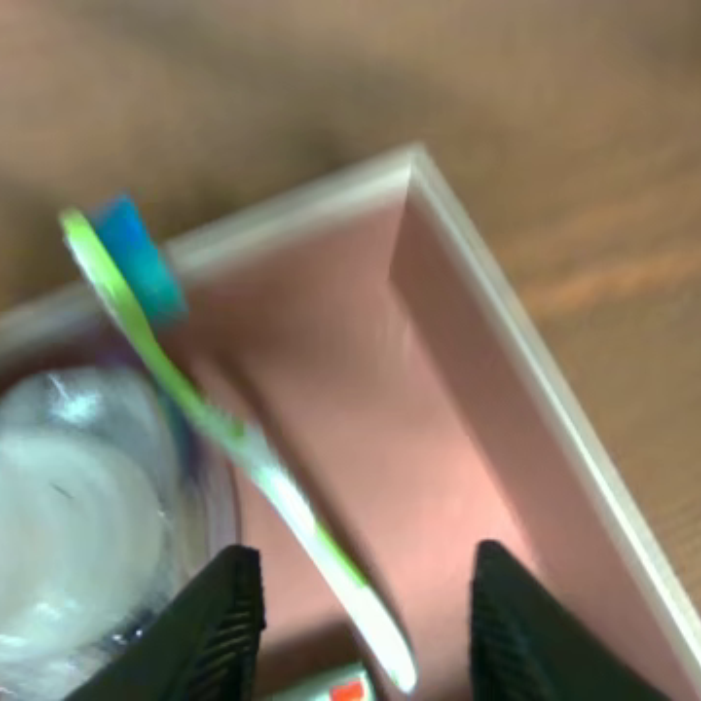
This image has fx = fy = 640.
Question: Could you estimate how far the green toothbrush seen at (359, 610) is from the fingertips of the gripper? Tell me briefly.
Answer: Measured from the fingertips, the green toothbrush seen at (359, 610) is 14.6 cm away.

